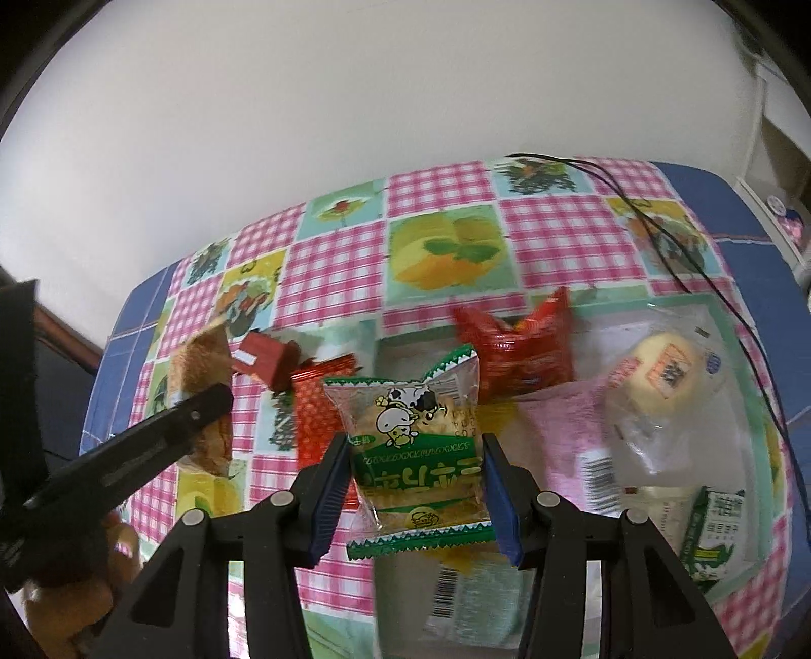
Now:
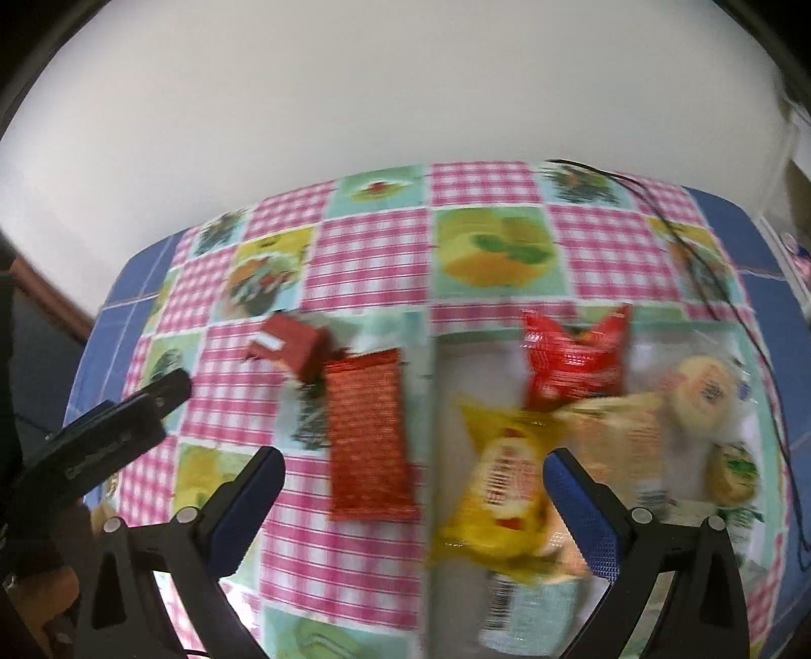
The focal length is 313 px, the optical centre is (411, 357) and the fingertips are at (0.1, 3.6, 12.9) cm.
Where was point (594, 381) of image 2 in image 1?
[526, 369]
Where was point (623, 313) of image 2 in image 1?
[557, 297]
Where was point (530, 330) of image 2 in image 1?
[462, 325]
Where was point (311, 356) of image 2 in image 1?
[278, 368]
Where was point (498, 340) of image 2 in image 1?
[438, 338]
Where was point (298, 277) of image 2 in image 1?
[272, 297]
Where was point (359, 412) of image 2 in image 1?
[320, 414]
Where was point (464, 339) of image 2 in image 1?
[405, 340]
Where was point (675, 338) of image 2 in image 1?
[632, 317]
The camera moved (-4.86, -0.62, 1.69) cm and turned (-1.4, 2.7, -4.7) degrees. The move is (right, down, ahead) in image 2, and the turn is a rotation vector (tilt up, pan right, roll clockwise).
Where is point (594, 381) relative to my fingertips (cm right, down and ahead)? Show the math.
Match in image 1: (526, 369)
Lens distortion: too large to triangulate
Estimated depth ~ 16.3 cm
Right of the camera ~ 10.9 cm
Down from the camera ~ 1.5 cm
From the fingertips = (right, down, depth) - fingertips = (10.9, 1.5, 16.3) - (0.1, 3.6, 12.9) = (10.8, -2.1, 3.4) cm
Is that point where the fingertips would close? no
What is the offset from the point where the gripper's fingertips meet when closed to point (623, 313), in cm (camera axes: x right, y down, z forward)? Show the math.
Match in image 1: (557, 297)
Lens distortion: too large to triangulate
Estimated depth ~ 16.7 cm
Right of the camera ~ 13.7 cm
Down from the camera ~ -2.8 cm
From the fingertips = (right, down, depth) - fingertips = (13.7, -2.8, 16.7) - (0.1, 3.6, 12.9) = (13.6, -6.4, 3.8) cm
Is that point where the fingertips would close? no
